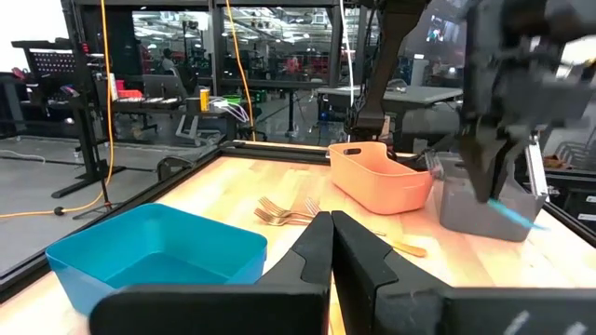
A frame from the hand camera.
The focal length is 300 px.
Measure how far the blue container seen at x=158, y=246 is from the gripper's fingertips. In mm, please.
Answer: 355mm
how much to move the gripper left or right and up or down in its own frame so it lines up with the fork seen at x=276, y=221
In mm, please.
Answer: 51mm to the left, then 187mm down
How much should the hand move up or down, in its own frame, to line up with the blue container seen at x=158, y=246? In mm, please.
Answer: 173mm down
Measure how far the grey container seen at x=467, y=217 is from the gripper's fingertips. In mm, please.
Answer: 446mm
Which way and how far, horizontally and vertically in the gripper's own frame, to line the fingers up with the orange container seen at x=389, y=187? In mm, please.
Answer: 135mm to the right, then 140mm down
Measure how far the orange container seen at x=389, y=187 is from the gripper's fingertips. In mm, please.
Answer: 409mm
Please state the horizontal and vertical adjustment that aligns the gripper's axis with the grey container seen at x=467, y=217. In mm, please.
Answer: 251mm to the right, then 176mm down
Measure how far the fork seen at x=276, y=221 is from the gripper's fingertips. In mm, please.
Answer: 382mm
